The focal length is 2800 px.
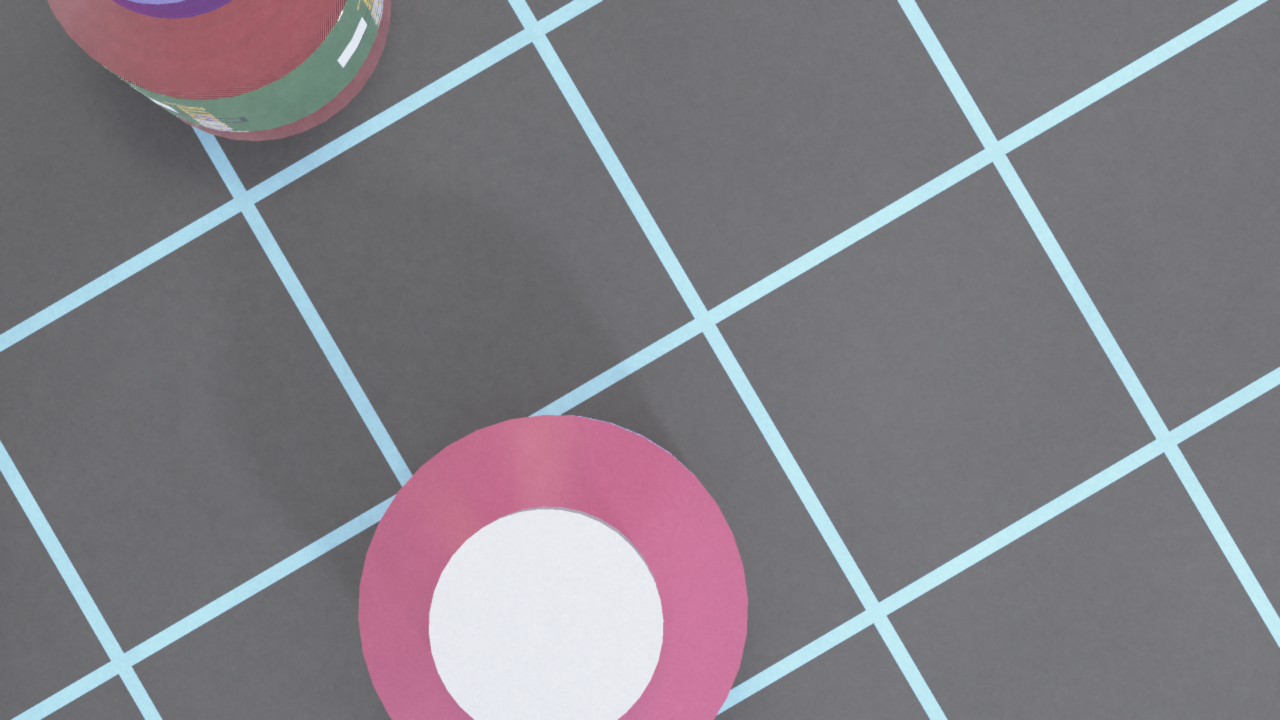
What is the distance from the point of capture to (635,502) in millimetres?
380

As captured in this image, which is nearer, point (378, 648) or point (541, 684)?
point (541, 684)

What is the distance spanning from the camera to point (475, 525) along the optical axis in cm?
37.5

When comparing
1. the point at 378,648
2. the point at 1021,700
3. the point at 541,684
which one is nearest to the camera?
the point at 541,684

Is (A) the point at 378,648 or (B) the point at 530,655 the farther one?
(A) the point at 378,648

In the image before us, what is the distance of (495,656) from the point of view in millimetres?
358

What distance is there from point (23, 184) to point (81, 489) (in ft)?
0.17

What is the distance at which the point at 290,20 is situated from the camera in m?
0.40

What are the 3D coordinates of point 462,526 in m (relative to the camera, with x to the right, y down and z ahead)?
(-0.024, 0.022, 0.376)

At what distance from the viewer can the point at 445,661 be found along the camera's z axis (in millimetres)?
358

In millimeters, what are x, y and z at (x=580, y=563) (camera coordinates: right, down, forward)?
(-8, 26, 358)

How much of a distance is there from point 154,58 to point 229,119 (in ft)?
0.14

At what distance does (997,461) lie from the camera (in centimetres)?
47.0

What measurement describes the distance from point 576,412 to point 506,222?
3.4 centimetres

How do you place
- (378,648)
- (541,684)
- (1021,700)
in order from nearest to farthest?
(541,684), (378,648), (1021,700)

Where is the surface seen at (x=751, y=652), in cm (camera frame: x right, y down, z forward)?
(1.9, 4.9, 46.9)

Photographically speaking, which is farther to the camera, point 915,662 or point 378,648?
point 915,662

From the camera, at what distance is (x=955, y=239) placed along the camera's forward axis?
1.545 feet

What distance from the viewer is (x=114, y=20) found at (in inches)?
15.41

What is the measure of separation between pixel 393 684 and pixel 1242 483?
16.1 cm

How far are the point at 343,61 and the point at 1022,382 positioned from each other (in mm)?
126

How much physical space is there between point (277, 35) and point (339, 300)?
0.08 metres

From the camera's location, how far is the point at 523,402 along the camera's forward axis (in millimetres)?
470
